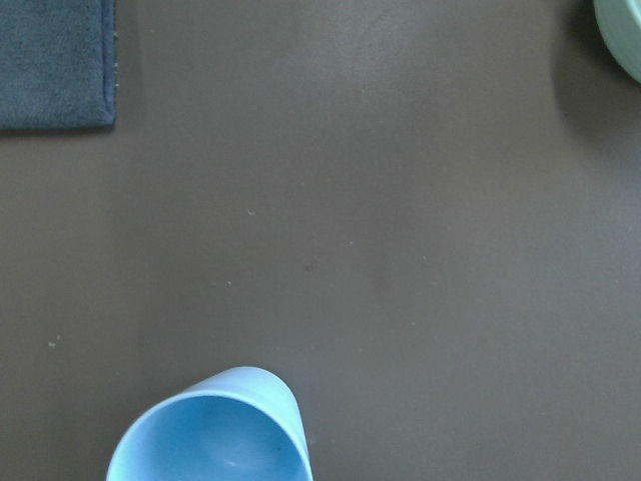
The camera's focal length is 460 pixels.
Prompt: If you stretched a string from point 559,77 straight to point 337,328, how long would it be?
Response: 18.7 cm

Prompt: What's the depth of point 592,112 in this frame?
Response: 25.7 cm

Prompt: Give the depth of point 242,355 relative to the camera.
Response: 25.3 cm

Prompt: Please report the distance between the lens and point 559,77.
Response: 25.8 cm

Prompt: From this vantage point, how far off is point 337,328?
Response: 25.3 cm

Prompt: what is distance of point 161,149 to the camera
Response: 25.8 cm

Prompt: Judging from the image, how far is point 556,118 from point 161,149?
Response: 22.0 cm

